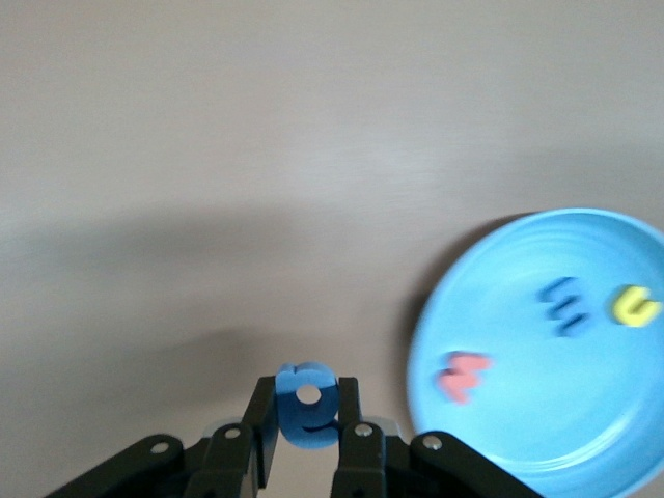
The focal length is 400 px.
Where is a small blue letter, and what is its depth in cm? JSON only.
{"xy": [307, 411], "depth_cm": 14.4}
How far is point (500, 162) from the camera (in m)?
0.253
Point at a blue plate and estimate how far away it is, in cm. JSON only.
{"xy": [581, 415], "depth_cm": 27.3}
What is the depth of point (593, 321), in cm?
26.6
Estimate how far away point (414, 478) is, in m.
0.105
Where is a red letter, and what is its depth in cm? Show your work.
Location: (461, 376)
Edges: (448, 396), (473, 353)
Size in the image = sqrt((473 - 448)^2 + (396 - 353)^2) = 50 px
Real size ≈ 3.3 cm
Depth = focal length * real size / size in the image = 400 * 3.3 / 50 = 26.4 cm
